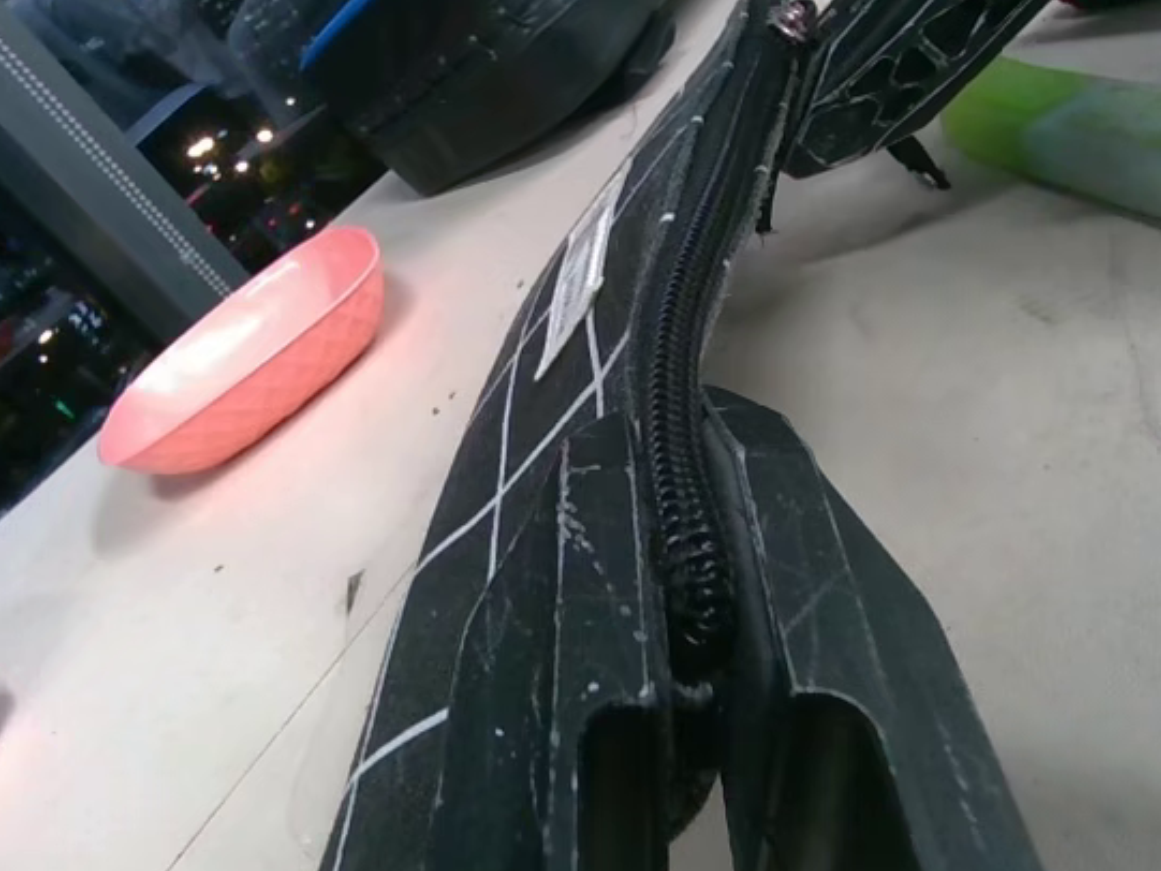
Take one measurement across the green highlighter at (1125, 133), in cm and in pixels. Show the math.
Actual span ≈ 2.6 cm
Endpoints: (1104, 202), (1142, 84)
Apparent span = √((1142 - 1104)² + (202 - 84)²) = 124 px
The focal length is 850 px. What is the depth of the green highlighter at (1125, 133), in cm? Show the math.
Depth = focal length × actual span / apparent span = 850 × 2.6 / 124 = 17.8 cm
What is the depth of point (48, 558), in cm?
39.7
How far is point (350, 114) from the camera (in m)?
0.482
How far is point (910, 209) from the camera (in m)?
0.211
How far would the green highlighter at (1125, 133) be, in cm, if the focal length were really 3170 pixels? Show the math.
Depth = focal length × actual span / apparent span = 3170 × 2.6 / 124 = 66.5 cm
